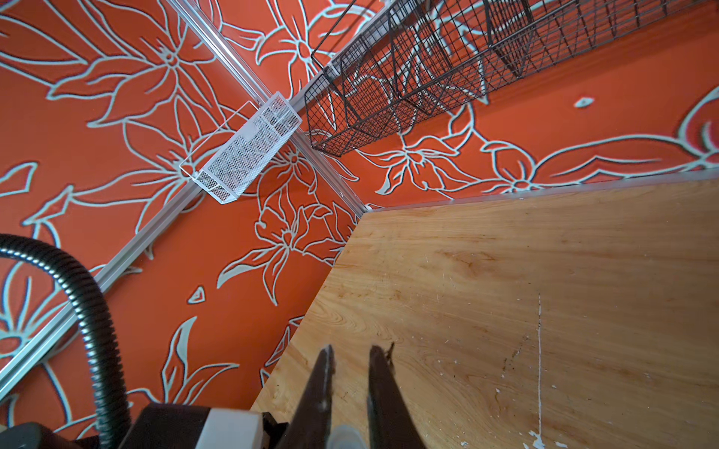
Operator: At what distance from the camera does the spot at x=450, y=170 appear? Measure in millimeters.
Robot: Roughly 591 millimeters
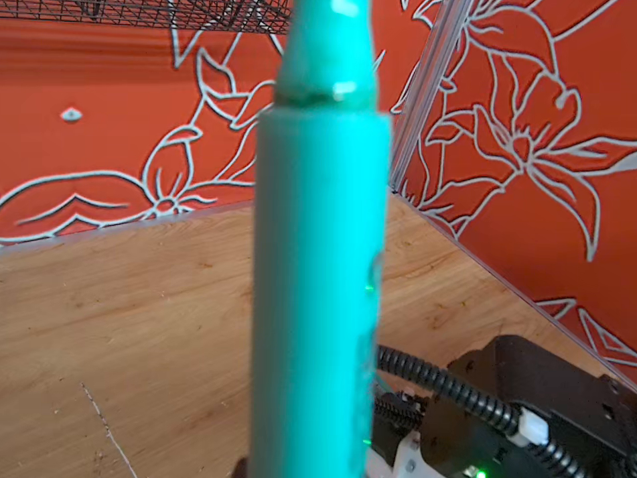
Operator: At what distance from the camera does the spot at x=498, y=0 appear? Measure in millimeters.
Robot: Roughly 703 millimeters
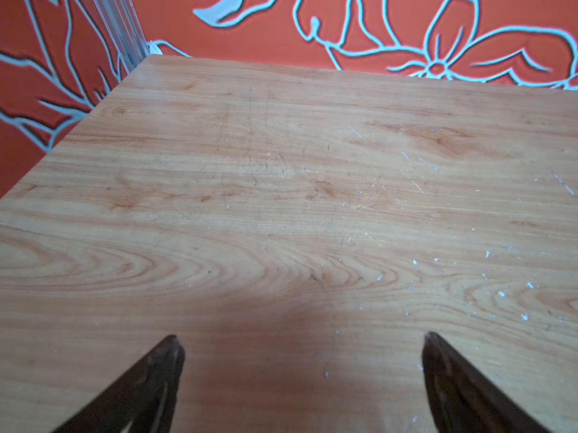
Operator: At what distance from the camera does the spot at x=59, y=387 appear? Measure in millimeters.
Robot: Roughly 150 millimeters
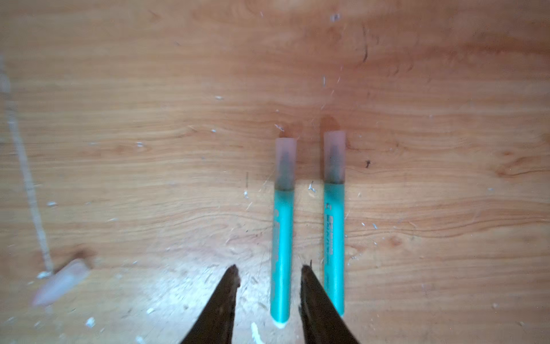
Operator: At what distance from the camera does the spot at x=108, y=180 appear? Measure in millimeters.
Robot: Roughly 151 millimeters
